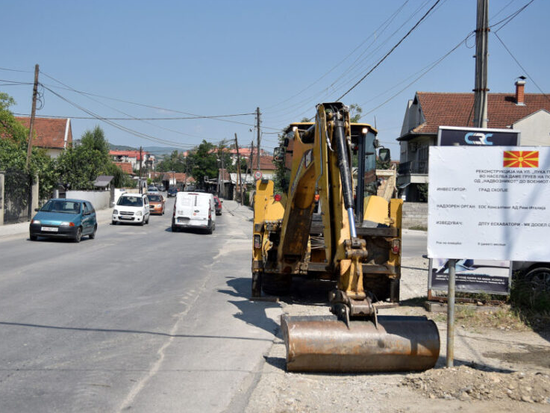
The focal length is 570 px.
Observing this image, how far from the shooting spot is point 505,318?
861 cm

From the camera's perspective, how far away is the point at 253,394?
5.22 metres

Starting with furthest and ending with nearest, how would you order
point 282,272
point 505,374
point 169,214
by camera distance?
point 169,214
point 282,272
point 505,374

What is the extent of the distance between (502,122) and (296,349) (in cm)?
3814

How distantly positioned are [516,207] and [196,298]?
240 inches

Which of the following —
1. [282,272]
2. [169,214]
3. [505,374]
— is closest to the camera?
[505,374]

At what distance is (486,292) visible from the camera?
8921mm

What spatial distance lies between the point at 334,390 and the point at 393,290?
4.58 m

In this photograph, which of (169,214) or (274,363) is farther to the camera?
(169,214)

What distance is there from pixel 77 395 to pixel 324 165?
3.45 m

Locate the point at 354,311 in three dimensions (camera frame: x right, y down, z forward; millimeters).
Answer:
(766, 1014, 5547)

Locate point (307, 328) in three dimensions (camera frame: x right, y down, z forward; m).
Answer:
(0.31, 1.21, 5.64)

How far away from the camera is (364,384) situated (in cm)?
551

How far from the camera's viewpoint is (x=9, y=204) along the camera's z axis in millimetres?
28149

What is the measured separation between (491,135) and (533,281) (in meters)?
3.47

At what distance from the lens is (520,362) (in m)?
6.58

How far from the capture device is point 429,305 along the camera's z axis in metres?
9.27

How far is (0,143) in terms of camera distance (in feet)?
114

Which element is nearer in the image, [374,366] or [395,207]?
[374,366]

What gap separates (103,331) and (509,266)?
237 inches

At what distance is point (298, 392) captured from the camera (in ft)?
17.3

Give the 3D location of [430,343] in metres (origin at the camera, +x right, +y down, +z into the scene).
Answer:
(1.53, 1.36, 5.75)

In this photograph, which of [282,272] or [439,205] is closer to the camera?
[439,205]
